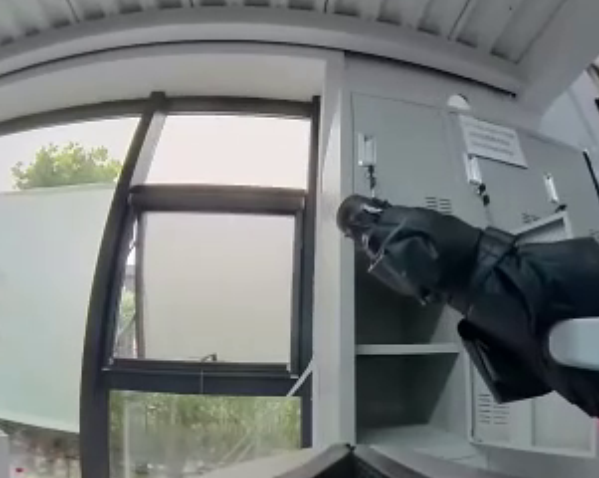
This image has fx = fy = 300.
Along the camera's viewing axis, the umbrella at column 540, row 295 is 13.1 centimeters out.
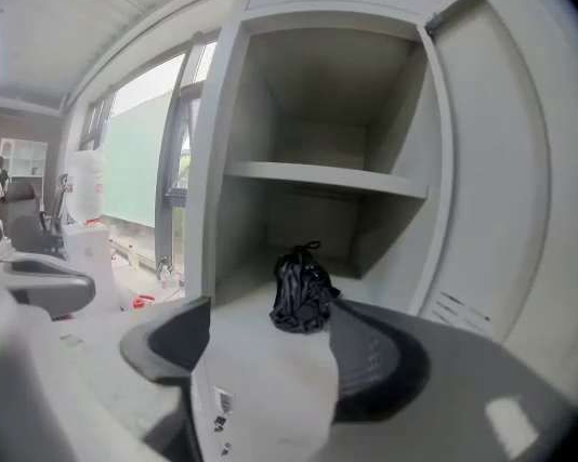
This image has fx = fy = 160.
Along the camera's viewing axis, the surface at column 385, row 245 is 29.3 centimeters out.
